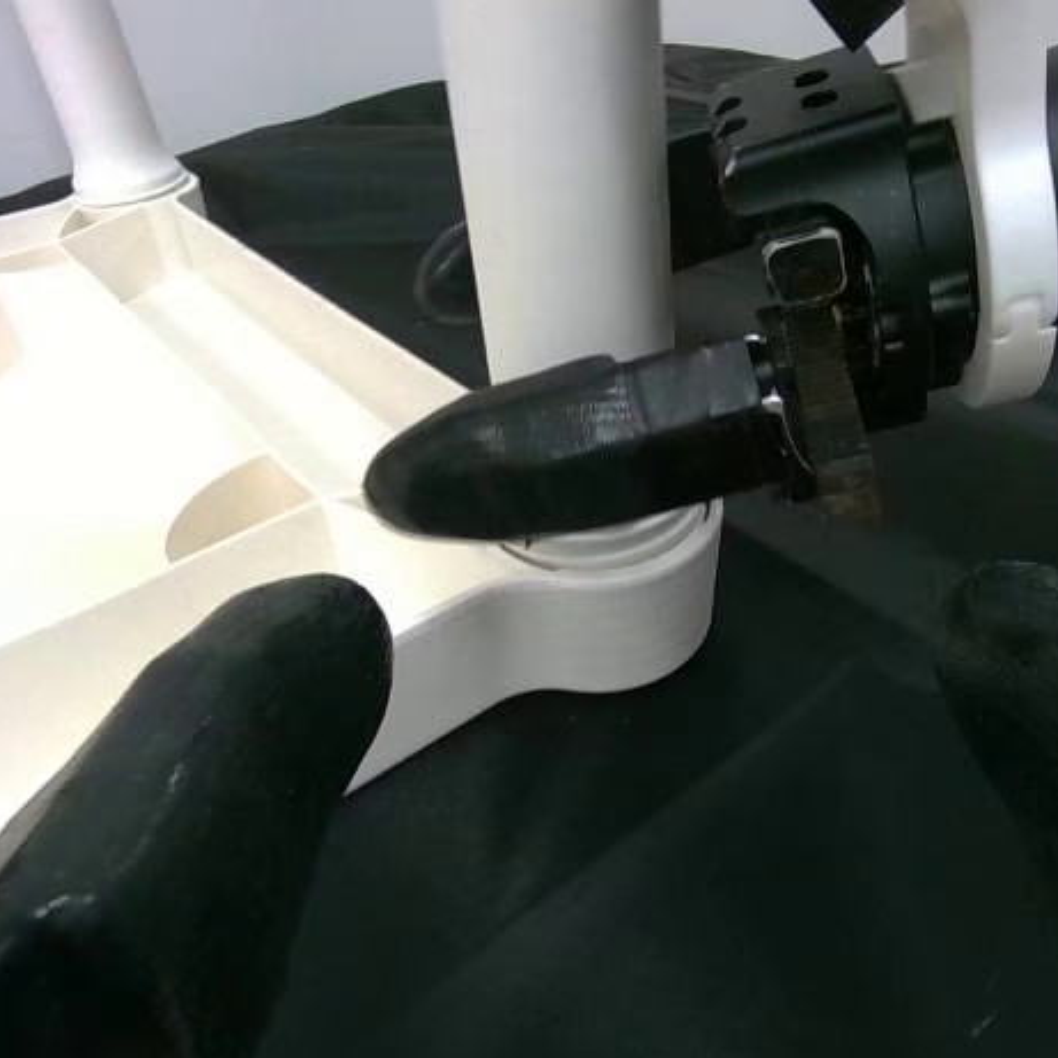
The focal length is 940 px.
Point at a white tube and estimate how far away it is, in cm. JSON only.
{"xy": [556, 81], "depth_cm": 14.2}
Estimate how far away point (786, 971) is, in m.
0.160
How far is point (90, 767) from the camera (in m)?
0.063
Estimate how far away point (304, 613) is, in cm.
8.6
